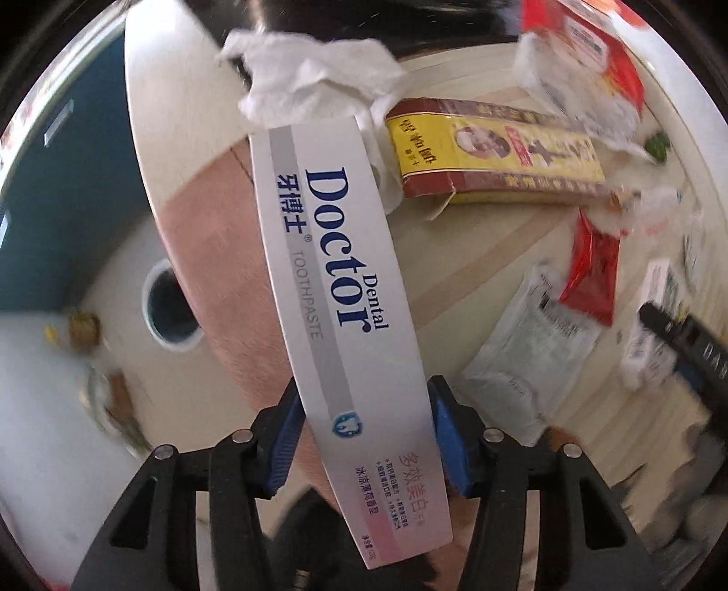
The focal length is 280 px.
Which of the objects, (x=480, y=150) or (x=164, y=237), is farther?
(x=164, y=237)

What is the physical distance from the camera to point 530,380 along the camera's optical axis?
14.0 centimetres

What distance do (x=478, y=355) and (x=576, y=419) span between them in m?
0.102

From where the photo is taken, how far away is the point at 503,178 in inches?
4.55

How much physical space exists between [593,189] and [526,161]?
5.9 centimetres

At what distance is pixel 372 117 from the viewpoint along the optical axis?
11.7 cm

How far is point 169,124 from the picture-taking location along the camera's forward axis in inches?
5.55

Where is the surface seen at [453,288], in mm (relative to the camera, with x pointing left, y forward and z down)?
(-45, 140, -10)

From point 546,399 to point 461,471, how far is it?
113mm

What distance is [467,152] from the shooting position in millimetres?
114

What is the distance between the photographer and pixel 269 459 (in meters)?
0.068

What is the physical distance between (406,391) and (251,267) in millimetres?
100

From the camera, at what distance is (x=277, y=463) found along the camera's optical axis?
0.233 ft

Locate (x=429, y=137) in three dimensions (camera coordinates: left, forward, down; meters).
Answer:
(-0.030, 0.115, -0.083)

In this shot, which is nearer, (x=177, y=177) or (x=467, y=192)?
(x=467, y=192)

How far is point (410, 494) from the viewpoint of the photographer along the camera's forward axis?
3.91 inches
